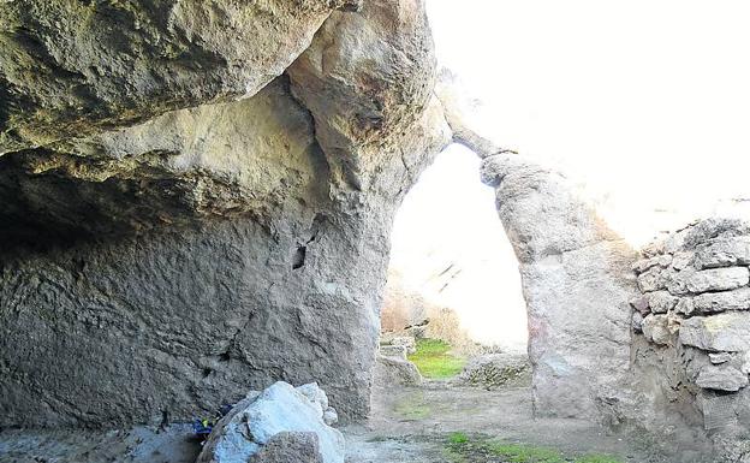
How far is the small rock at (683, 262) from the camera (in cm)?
356.8
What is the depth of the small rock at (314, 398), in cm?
359.0
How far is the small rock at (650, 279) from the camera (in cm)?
408.6
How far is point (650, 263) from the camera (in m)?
4.148
